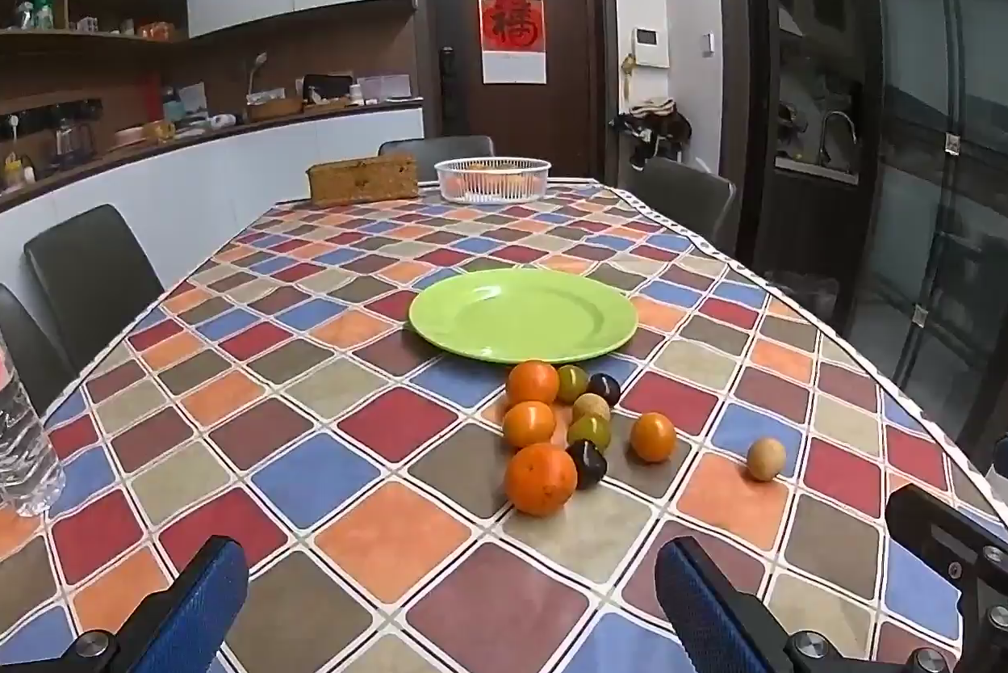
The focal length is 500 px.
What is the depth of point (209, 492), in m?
0.30
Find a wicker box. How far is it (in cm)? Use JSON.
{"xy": [365, 179], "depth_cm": 104.6}
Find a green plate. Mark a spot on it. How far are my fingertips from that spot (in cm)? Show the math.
Where the fingertips would meet: at (450, 528), depth ≈ 13.1 cm
Green plate: at (495, 314), depth ≈ 49.2 cm
Forward = object depth - fingertip depth = 49.2 - 13.1 = 36.1 cm
Right of the fingertips ≈ 4.4 cm
Down from the fingertips ≈ -11.9 cm
Distance = sqrt(forward^2 + right^2 + down^2) = sqrt(36.1^2 + 4.4^2 + (-11.9)^2) = 38.3 cm
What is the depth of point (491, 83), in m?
2.17
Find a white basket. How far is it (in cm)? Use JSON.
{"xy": [477, 179], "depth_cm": 96.1}
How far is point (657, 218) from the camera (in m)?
0.86
